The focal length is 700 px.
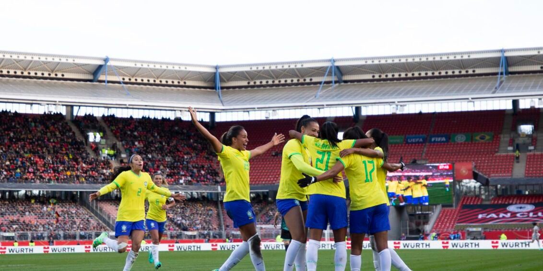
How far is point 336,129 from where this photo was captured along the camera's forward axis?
10.2 meters

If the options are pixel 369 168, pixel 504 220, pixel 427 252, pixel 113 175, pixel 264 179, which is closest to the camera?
pixel 369 168

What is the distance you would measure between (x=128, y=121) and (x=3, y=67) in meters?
11.4

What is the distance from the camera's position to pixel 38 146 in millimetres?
52688

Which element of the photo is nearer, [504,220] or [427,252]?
[427,252]

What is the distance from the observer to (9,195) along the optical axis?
160 feet

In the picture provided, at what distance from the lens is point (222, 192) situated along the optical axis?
54938mm

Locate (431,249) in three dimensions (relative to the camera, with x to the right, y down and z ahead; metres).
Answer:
(8.20, 5.85, 35.66)

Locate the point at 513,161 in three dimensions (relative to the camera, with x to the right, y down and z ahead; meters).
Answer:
(18.04, 1.95, 51.91)

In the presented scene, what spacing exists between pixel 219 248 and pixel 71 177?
1556cm

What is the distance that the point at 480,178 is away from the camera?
163 feet

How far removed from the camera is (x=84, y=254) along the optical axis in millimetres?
33062

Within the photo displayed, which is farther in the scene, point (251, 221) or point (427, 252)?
point (427, 252)

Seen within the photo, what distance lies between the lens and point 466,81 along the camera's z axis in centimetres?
5459

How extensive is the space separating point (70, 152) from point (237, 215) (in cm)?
4520

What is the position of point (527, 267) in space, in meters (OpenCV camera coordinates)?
(5.91, 3.06, 16.11)

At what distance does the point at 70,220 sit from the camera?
156ft

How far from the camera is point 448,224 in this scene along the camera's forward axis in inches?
1855

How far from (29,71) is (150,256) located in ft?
128

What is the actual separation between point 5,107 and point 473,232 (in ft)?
119

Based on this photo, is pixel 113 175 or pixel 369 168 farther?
pixel 113 175

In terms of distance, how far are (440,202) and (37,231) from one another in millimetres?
25516

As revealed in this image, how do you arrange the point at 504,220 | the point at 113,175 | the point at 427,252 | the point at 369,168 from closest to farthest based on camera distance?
1. the point at 369,168
2. the point at 113,175
3. the point at 427,252
4. the point at 504,220
